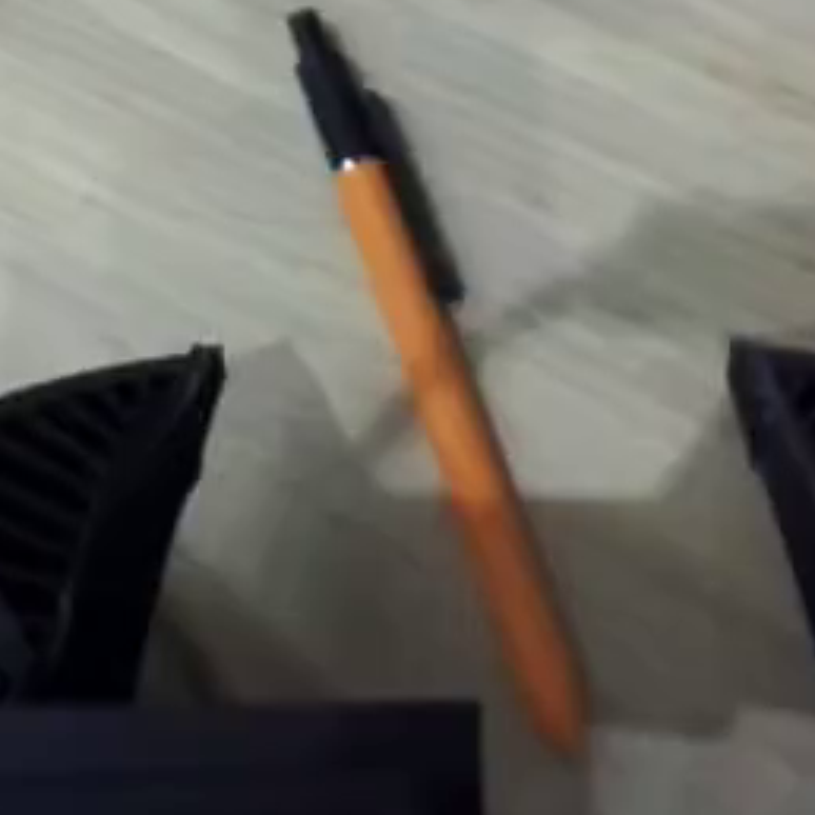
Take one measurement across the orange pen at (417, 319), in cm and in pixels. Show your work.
Actual size ≈ 14.7 cm
Edge pixels: (309, 11), (571, 753)
Apparent size = √((571 − 309)² + (753 − 11)²) = 787 px
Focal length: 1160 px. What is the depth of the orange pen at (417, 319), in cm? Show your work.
Distance from the camera = focal length × actual size / apparent size = 1160 × 14.7 / 787 = 21.7 cm
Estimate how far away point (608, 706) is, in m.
0.210
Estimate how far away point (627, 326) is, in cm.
21.4
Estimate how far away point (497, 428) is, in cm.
21.8
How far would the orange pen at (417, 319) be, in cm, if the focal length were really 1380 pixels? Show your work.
Distance from the camera = focal length × actual size / apparent size = 1380 × 14.7 / 787 = 25.8 cm
